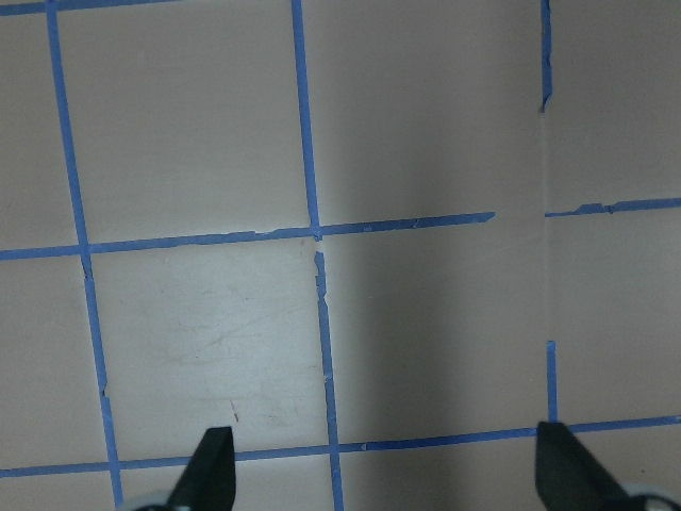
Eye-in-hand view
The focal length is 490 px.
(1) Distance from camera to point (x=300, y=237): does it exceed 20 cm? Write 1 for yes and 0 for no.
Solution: 1
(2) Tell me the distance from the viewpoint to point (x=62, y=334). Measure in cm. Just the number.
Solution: 52.0
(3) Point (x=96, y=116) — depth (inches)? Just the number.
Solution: 19.4
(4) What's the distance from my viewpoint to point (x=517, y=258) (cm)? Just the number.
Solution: 51.8
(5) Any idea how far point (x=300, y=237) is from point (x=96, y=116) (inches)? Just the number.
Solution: 9.3
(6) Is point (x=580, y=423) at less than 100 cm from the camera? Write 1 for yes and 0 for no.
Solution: 1
